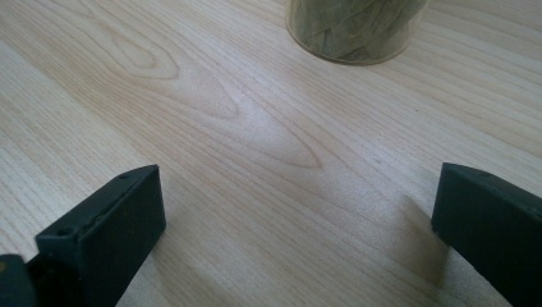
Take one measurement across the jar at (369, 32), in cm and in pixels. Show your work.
Actual size: about 5.7 cm
Edges: (290, 32), (413, 32)
Size in the image = 413 - 290 = 123 px
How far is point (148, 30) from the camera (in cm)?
14.1
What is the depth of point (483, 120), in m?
0.11
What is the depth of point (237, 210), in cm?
9.8
